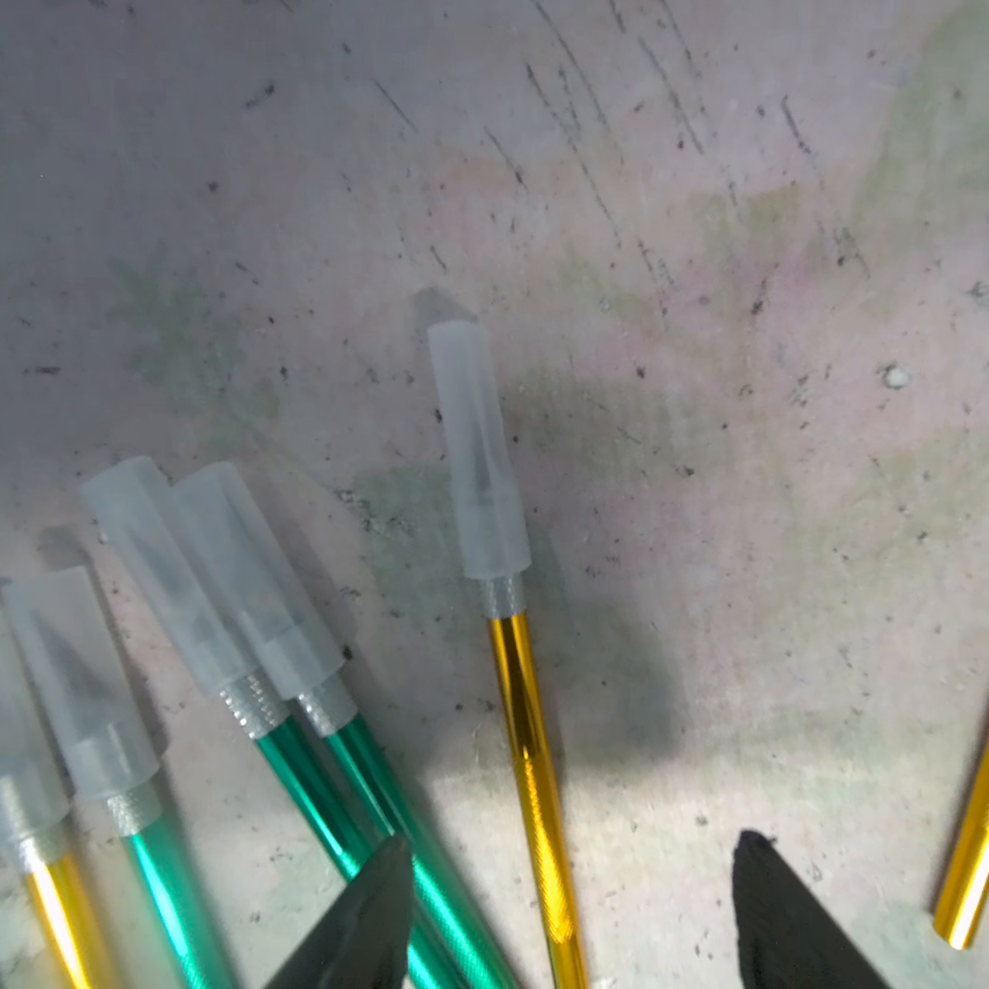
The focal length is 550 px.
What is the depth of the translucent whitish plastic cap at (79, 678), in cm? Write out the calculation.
Physical size ≈ 4.0 cm
Opposite edges: (41, 576), (122, 792)
Size in pixels = √((122 - 41)² + (792 - 576)²) = 231 px
Depth = focal length × physical size / size in pixels = 550 × 4.0 / 231 = 9.5 cm
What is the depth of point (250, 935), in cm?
11.7
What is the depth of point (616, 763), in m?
0.112
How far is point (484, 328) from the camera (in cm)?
9.6
